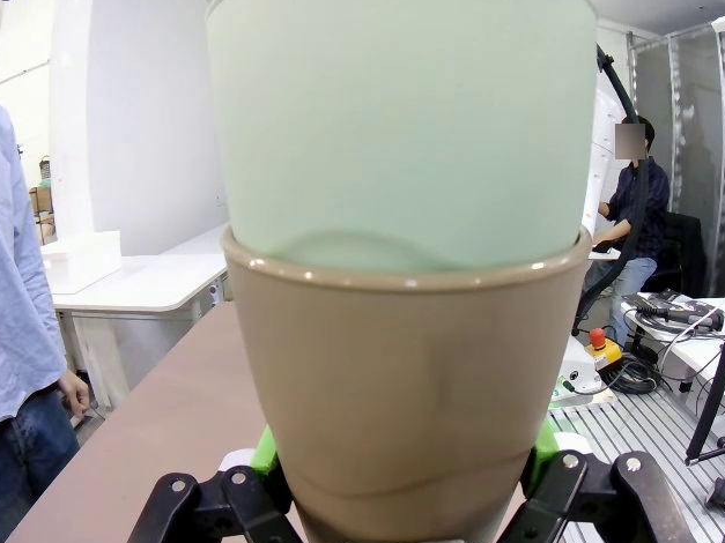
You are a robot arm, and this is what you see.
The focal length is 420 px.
<question>What depth does the camera see the point at [582, 394] at (cm)? Leave out the unit.</question>
<answer>78.2</answer>
<question>Along the viewing direction, how far away is the point at [302, 426] (cm)? Leave out the unit.</question>
<answer>8.1</answer>
<question>Please identify which of the point at [640, 317] and the point at [251, 125] is nearest the camera.</question>
<answer>point at [251, 125]</answer>
<question>What distance is the point at [267, 270] from the camera at (cm)? Leave out the unit.</question>
<answer>7.0</answer>
<question>depth from camera for the point at [557, 31]
Answer in cm. Leave out the unit.</question>
<answer>5.5</answer>
<question>please estimate depth for the point at [179, 139]
Answer in cm. Leave out the unit.</question>
<answer>263.7</answer>
<question>I want to know how far the point at [640, 317] is from the point at [251, 125]. Answer in cm. Leave out the unit.</question>
<answer>118.6</answer>
